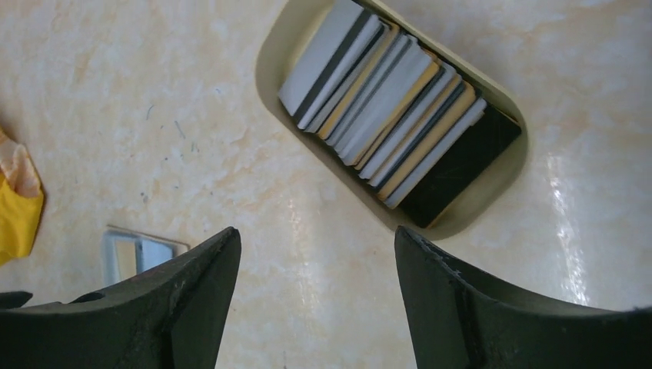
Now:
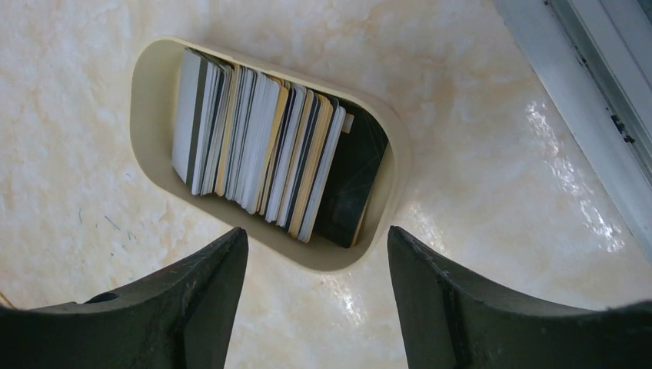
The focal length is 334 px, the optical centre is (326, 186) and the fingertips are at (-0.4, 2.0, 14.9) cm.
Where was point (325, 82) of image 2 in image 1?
[480, 72]
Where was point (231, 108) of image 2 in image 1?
[373, 63]
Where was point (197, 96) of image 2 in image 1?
[343, 42]
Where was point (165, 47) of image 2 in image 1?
out of view
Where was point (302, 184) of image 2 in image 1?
[411, 156]
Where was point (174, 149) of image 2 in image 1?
[287, 82]
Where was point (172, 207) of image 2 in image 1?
[250, 135]
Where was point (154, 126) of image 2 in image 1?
[280, 54]
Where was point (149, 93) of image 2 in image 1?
[291, 22]
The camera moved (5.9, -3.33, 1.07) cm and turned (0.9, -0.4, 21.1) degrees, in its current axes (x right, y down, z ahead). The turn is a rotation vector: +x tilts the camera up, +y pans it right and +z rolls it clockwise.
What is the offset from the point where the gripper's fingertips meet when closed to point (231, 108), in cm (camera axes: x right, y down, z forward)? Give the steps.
Match in image 1: (373, 63)
Lens distortion: small
Without the rotation = (373, 63) rotated by (-0.9, 0.4, -21.1) degrees = (329, 60)
Parallax in x = 329 − 231 = 98 px
Pixels from centre = 329 − 326 = 3 px
Depth = (focal length × move right − pixels from centre × move ahead) / parallax = (334 × 5.9 − 3 × 1.07) / 98 = (1970.6 − 3.21) / 98 = 1967.39 / 98 = 20.1 cm
Right of the camera = (x − centre x) × depth / focal length = (231 − 326) × 20.1 / 334 = -5.7 cm
Down from the camera = (y − centre y) × depth / focal length = (108 − 186) × 20.1 / 334 = -4.7 cm
From the fingertips = (right, down, depth) − fingertips = (-5.7, -4.7, 20.1) − (-0.4, 2.0, 14.9) = (-5.3, -6.7, 5.2) cm
Would closing now pinch that exact spot? no
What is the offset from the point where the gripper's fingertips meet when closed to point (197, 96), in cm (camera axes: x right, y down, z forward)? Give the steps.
Match in image 1: (343, 42)
Lens distortion: small
Without the rotation = (343, 42) rotated by (-0.9, 0.4, -21.1) degrees = (293, 51)
Parallax in x = 293 − 197 = 96 px
Pixels from centre = 293 − 326 = -33 px
Depth = (focal length × move right − pixels from centre × move ahead) / parallax = (334 × 5.9 − (-33) × 1.07) / 96 = (1970.6 − (-35.31)) / 96 = 2005.91 / 96 = 20.9 cm
Right of the camera = (x − centre x) × depth / focal length = (197 − 326) × 20.9 / 334 = -8.1 cm
Down from the camera = (y − centre y) × depth / focal length = (96 − 186) × 20.9 / 334 = -5.6 cm
From the fingertips = (right, down, depth) − fingertips = (-8.1, -5.6, 20.9) − (-0.4, 2.0, 14.9) = (-7.7, -7.6, 6.0) cm
Would closing now pinch that exact spot? no
